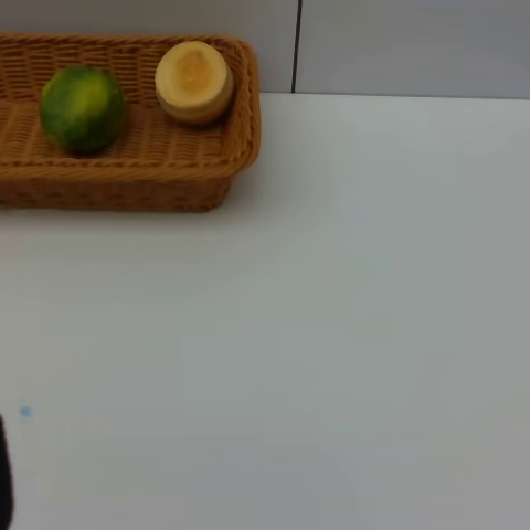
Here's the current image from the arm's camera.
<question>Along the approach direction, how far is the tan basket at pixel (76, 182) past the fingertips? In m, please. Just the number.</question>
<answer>0.377</answer>
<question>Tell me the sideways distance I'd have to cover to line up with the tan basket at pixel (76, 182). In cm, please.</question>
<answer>left by 13.0</answer>
